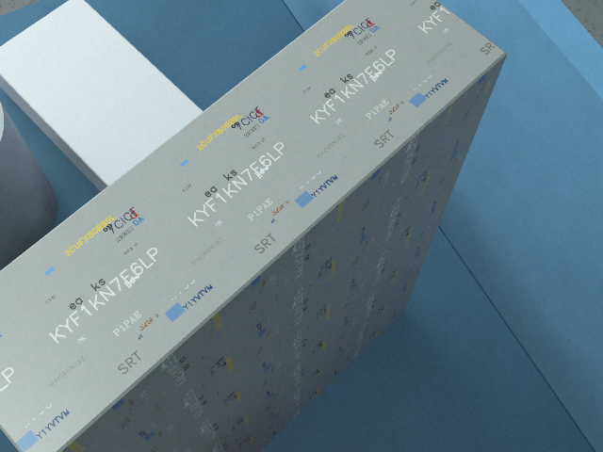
[request] What is the distance between the camera and pixel (27, 299)? [cm]
[reply] 22.9
[request] Measure the straight-line distance from pixel (77, 27) to pixel (123, 110). [cm]
[reply] 8.0
[request] What distance separates pixel (450, 331) from pixel (27, 299)? [cm]
[reply] 33.6
